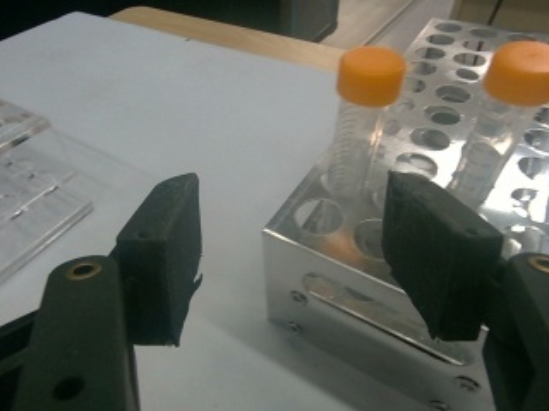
### Which of the two, pixel x=333, y=204 or pixel x=244, y=156, is further from the camera?
Pixel x=244, y=156 is farther.

### Judge whether pixel x=318, y=134 lies more than 0.7 metres away from the camera. (Y/N)
N

### What's the z-distance of pixel x=374, y=214 from the camera?
Roughly 0.145 metres from the viewpoint.

### Camera distance of pixel x=460, y=290?
It's roughly 0.075 metres from the lens.

### How far is pixel x=28, y=127 from pixel x=374, y=214?
That's roughly 0.183 metres.

### how far away is pixel x=28, y=127 from the camera in this shot
0.195 metres or so.

### How much distance separates the camera from pixel x=78, y=228?
0.239 metres from the camera.

